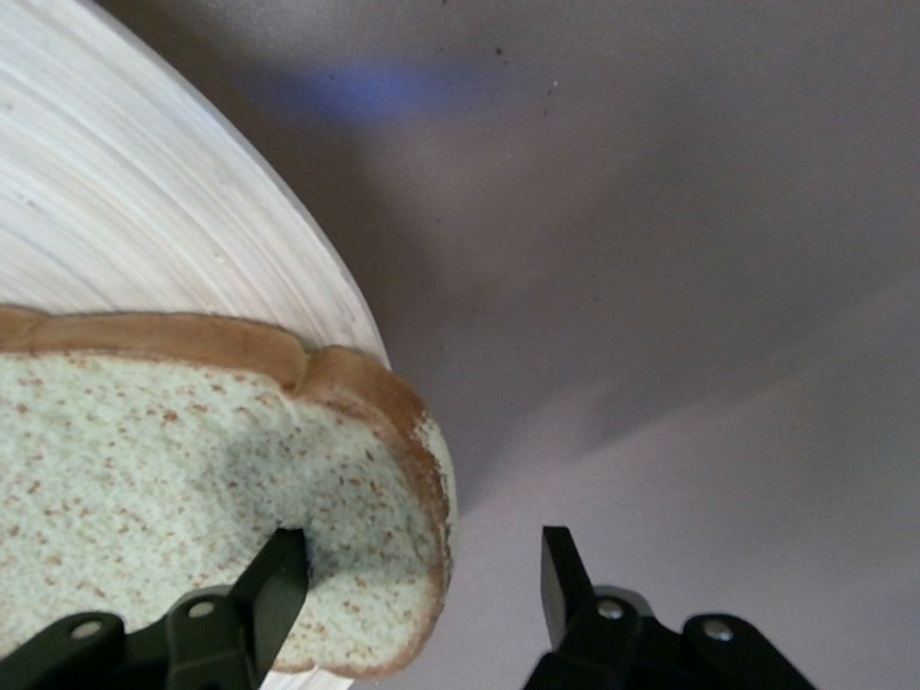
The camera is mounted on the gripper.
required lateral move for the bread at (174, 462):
left
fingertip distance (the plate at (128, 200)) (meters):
0.119
